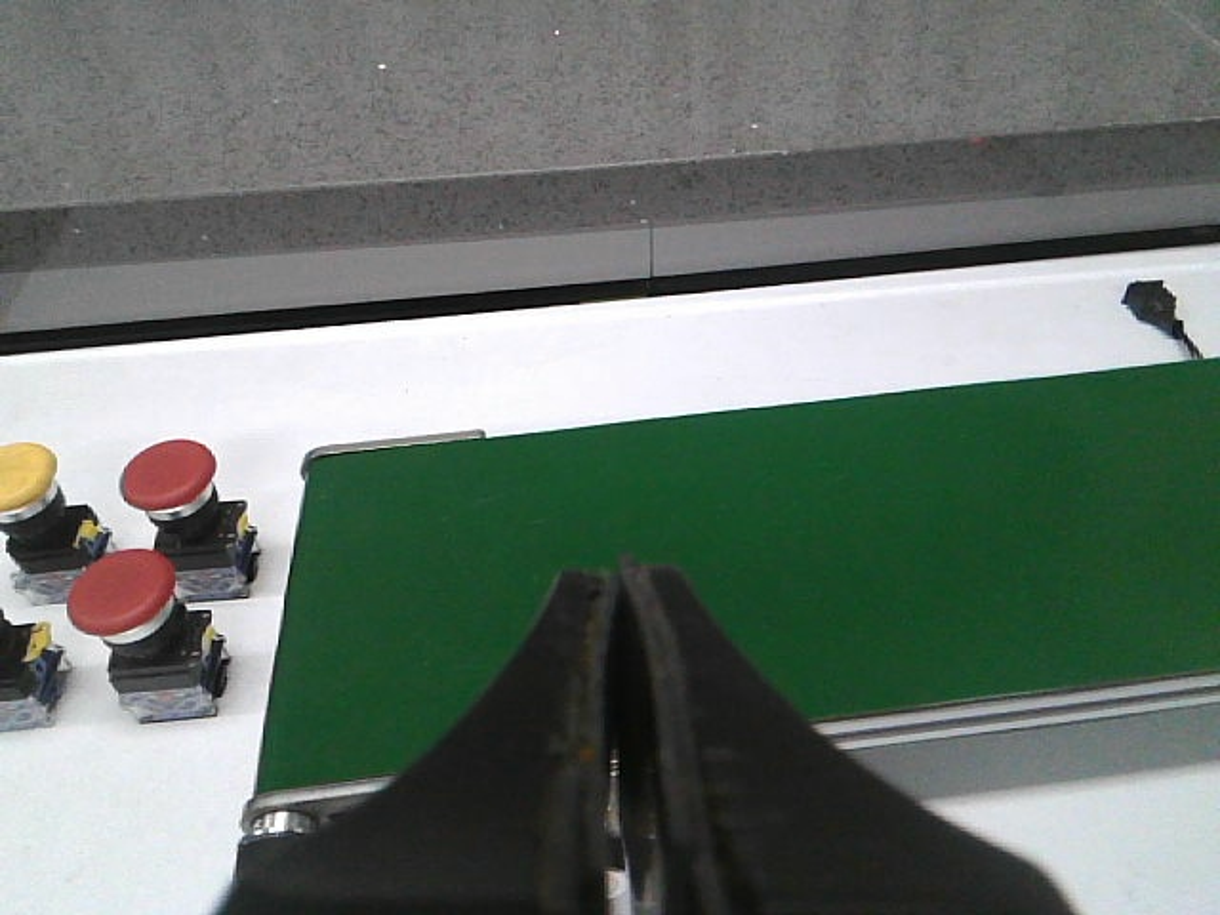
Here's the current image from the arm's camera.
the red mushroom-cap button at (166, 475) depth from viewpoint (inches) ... 15.5
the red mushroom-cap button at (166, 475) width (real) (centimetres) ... 3.7
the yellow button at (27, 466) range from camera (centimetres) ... 39.9
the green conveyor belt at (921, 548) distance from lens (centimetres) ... 35.8
